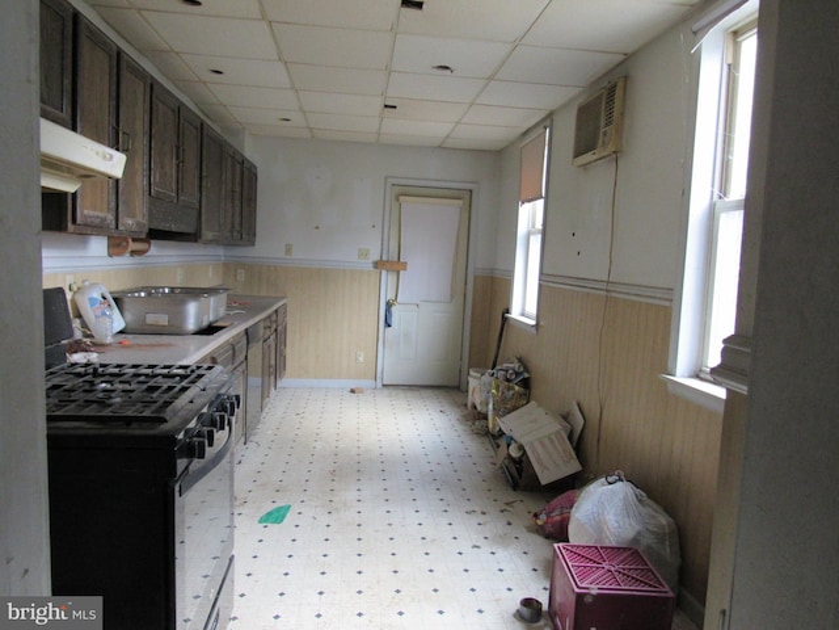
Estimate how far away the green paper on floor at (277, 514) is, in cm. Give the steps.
Edge pixels: (259, 523), (291, 505)
Actual span ≈ 18.8 cm
Span in the image = √((291 - 259)² + (523 - 505)²) = 37 px
Focal length ≈ 560 px
Depth = focal length × actual span / span in the image = 560 × 18.8 / 37 = 284.5 cm
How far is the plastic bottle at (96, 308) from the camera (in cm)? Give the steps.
Edge pixels: (80, 285), (111, 341)
Actual span ≈ 29.7 cm
Span in the image = √((111 - 80)² + (341 - 285)²) = 64 px
Depth = focal length × actual span / span in the image = 560 × 29.7 / 64 = 259.9 cm
